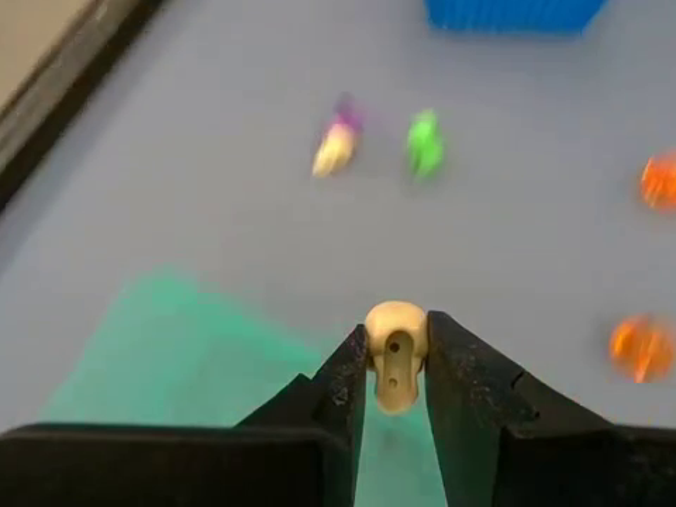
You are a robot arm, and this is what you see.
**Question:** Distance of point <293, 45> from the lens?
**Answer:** Looks like 28.7cm.

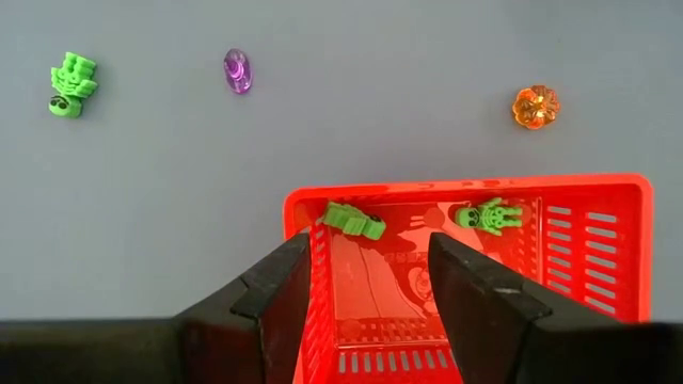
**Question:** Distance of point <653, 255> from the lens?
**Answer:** Looks like 20.2cm.

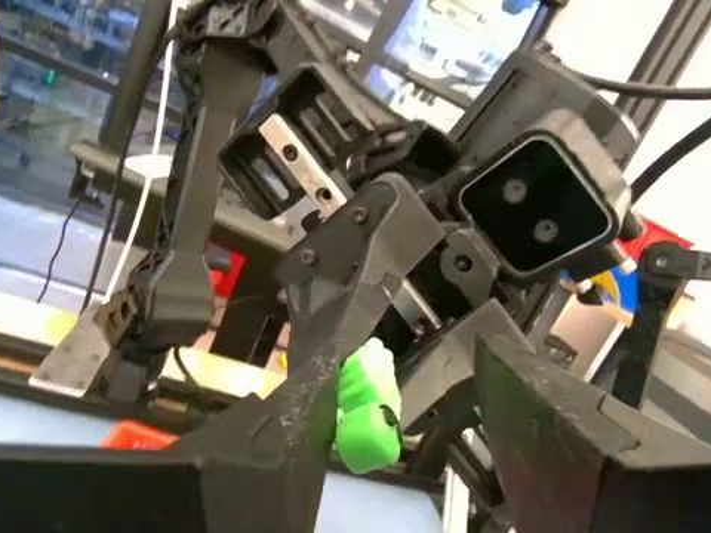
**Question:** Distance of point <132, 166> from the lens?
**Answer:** Looks like 77.9cm.

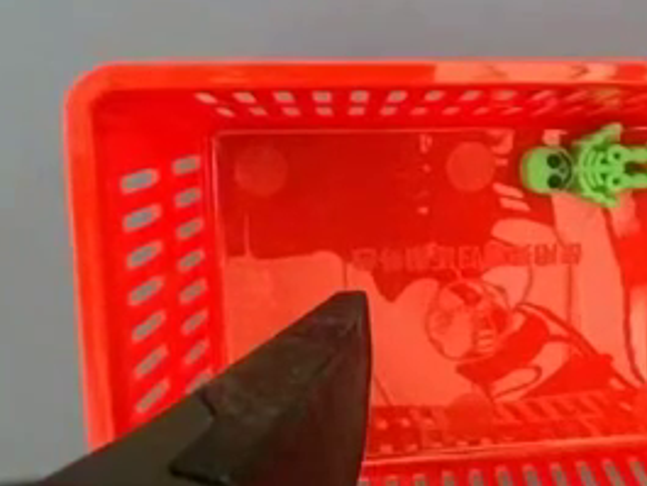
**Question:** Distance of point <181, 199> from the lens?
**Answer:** Looks like 17.4cm.

